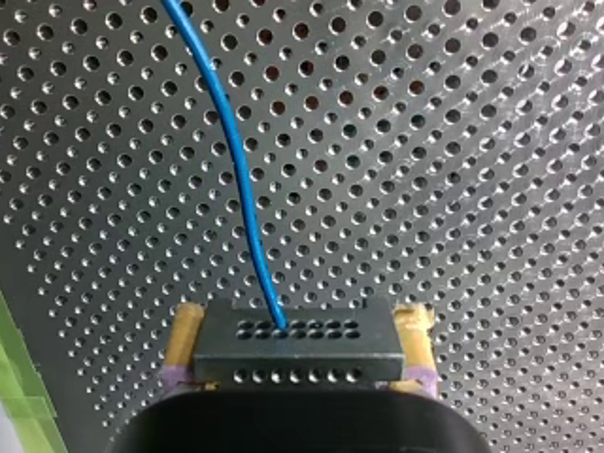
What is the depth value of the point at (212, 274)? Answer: It's 39.6 cm away.
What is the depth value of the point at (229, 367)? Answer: It's 10.5 cm away.
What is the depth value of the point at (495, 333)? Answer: It's 42.0 cm away.
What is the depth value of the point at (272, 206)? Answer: It's 36.7 cm away.
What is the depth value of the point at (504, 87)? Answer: It's 32.9 cm away.
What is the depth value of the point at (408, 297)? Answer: It's 40.4 cm away.
